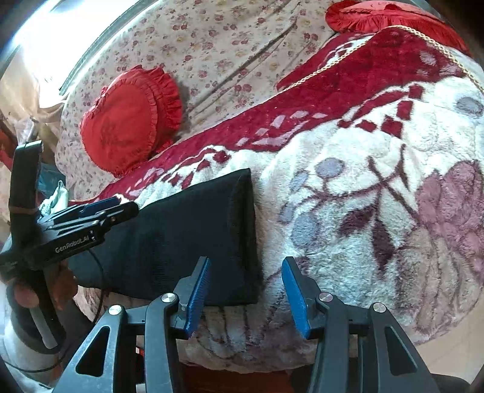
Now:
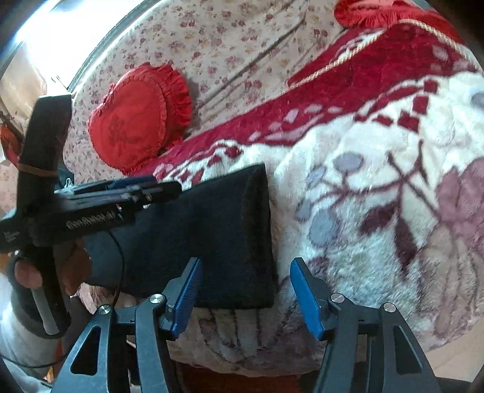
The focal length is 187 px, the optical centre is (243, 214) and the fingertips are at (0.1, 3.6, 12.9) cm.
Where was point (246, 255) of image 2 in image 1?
[234, 255]
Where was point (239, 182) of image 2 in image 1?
[226, 187]
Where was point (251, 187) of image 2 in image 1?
[237, 192]
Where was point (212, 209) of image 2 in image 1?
[200, 213]
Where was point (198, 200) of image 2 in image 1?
[188, 205]
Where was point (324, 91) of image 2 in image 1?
[310, 97]
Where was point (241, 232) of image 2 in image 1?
[228, 234]
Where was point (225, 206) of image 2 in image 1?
[212, 211]
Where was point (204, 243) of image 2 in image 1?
[194, 245]
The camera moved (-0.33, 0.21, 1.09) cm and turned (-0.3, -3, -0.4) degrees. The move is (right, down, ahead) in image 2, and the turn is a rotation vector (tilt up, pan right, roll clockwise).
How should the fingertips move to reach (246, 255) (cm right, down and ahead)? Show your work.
Match in image 1: (234, 255)
Lens distortion: small
Without the rotation = (234, 255) rotated by (0.3, 3, 0.4) degrees = (244, 254)
Disparity in x = 244 - 246 = -2 px, too small to triangulate
Depth by eye ~ 12.6 cm
Right of the camera = (x - centre x) * depth / focal length = (246 - 243) * 12.6 / 187 = 0.2 cm
Down from the camera = (y - centre y) * depth / focal length = (255 - 214) * 12.6 / 187 = 2.8 cm
Offset = (right, down, depth) - fingertips = (0.2, 2.8, 12.6) - (0.1, 3.6, 12.9) = (0.1, -0.8, -0.3) cm
Would the fingertips close on that exact spot? yes
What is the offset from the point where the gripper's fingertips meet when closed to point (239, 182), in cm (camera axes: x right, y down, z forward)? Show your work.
Match in image 1: (226, 187)
Lens distortion: small
Without the rotation = (226, 187) rotated by (0.3, 3, 0.4) degrees = (236, 186)
Disparity in y = 186 - 182 = 4 px, too small to triangulate
Depth by eye ~ 15.6 cm
Right of the camera = (x - centre x) * depth / focal length = (239 - 243) * 15.6 / 187 = -0.3 cm
Down from the camera = (y - centre y) * depth / focal length = (182 - 214) * 15.6 / 187 = -2.7 cm
Offset = (right, down, depth) - fingertips = (-0.3, -2.7, 15.6) - (0.1, 3.6, 12.9) = (-0.4, -6.3, 2.7) cm
Would the fingertips close on that exact spot? no
